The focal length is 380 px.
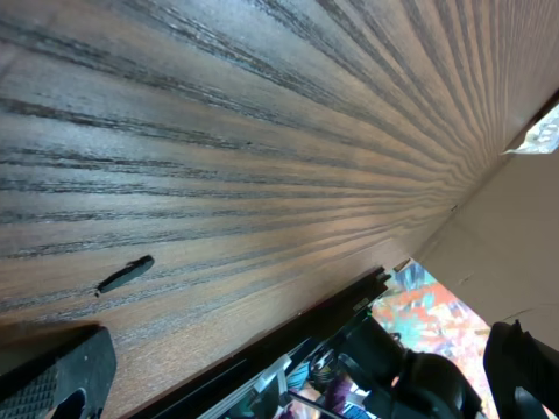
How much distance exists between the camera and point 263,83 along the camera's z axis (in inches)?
2.78

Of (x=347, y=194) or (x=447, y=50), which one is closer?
(x=447, y=50)

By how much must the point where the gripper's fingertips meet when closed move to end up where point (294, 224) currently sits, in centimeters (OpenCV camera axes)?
(0.2, -2.9, 4.5)

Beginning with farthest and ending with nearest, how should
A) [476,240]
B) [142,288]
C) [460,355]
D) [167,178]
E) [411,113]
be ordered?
[460,355], [476,240], [411,113], [142,288], [167,178]

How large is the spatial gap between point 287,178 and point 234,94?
43 millimetres

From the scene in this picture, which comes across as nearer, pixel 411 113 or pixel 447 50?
pixel 447 50

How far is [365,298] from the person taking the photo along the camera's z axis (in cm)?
41.3

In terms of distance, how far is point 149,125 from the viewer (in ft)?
0.196

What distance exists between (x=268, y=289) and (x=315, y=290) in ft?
0.350

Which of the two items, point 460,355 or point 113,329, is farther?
point 460,355

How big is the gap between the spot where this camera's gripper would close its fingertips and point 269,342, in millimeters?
192

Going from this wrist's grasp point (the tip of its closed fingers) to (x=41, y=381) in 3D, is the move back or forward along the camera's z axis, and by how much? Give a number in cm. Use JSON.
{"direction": "back", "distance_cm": 2.3}

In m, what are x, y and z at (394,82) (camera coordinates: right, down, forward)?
(0.034, -0.037, 0.109)

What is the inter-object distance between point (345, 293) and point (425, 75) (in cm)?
30.1

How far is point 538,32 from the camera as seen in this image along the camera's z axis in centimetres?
17.7

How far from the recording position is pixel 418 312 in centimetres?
162.7

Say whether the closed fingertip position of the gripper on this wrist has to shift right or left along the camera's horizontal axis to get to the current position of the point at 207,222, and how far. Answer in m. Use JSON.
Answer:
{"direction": "left", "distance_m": 0.021}

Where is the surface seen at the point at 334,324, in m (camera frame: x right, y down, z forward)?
(0.051, 0.105, 0.345)

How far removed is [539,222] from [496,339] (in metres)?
0.713

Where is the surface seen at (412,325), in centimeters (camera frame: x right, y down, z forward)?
(59.5, 51.6, 164.9)

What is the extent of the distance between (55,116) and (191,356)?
155 mm

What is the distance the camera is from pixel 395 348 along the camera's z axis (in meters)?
0.387

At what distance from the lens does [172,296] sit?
11.3cm

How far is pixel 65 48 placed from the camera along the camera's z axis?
43 millimetres

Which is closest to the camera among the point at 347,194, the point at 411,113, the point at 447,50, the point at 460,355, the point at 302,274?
the point at 447,50

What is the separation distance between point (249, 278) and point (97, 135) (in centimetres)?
10.5

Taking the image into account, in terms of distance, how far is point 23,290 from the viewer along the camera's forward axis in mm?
68
